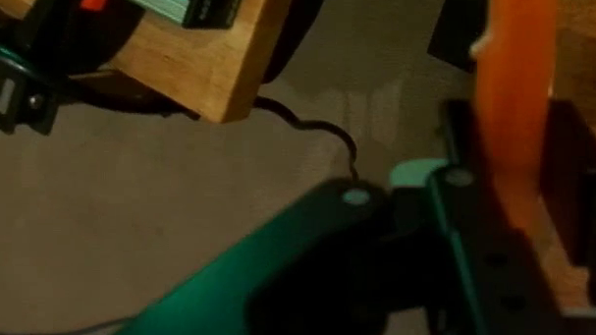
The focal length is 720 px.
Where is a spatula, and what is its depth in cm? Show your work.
Location: (522, 34)
Endpoints: (476, 64), (555, 67)
Span in the image = sqrt((555 - 476)^2 + (67 - 64)^2) = 79 px
True span: about 1.7 cm
Depth = focal length * true span / span in the image = 720 * 1.7 / 79 = 15.5 cm
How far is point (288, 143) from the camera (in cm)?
121.6
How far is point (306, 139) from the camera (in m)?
1.202
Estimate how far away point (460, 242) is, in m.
0.101
